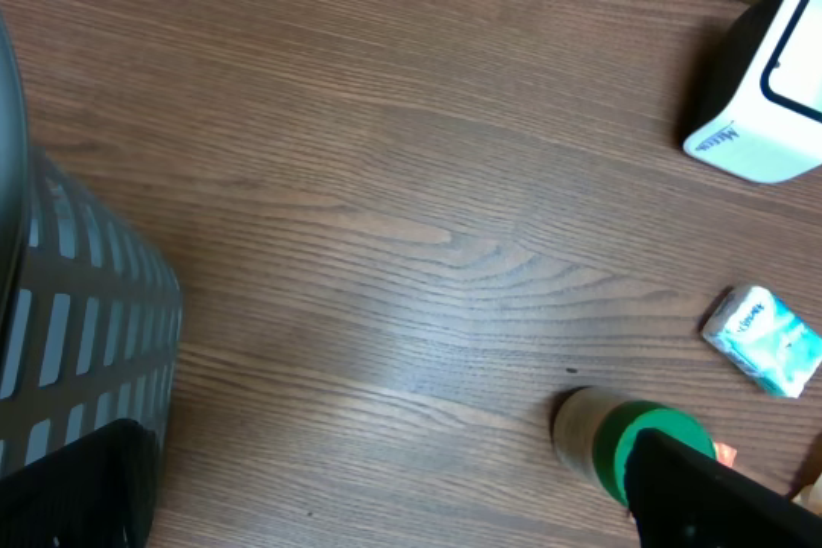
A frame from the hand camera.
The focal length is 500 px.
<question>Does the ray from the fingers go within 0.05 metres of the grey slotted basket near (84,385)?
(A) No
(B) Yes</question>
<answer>A</answer>
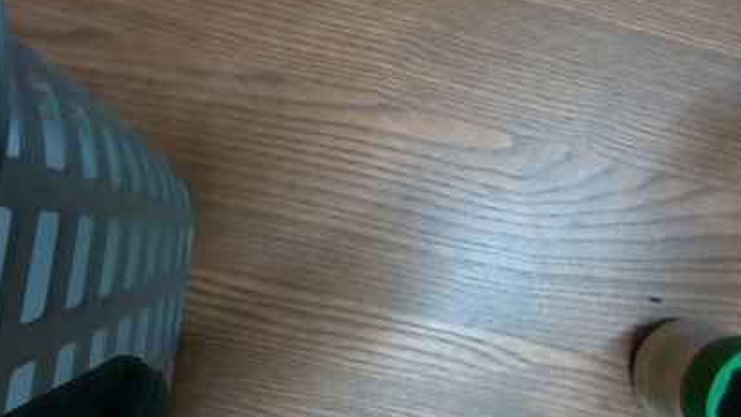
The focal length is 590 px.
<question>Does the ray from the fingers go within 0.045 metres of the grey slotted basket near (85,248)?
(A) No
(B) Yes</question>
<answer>A</answer>
